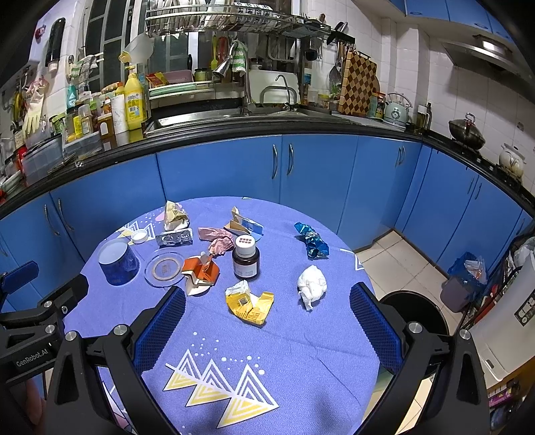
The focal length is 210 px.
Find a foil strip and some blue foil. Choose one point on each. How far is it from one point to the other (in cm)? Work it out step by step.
Foil strip: pixel (174, 238), depth: about 37.5 cm
Blue foil: pixel (311, 240), depth: about 38.3 cm
Offset across the image: about 26.6 cm
Depth offset = 38.3 - 37.5 = 0.8 cm
Distance = sqrt(offset across the image^2 + depth offset^2) = sqrt(26.6^2 + 0.8^2) = 26.6 cm
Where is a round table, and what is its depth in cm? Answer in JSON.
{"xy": [301, 348], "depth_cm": 23.6}
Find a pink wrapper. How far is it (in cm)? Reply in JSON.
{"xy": [215, 239], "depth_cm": 37.7}
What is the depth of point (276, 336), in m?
0.250
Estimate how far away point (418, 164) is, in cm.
105.9
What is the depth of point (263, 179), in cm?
64.6
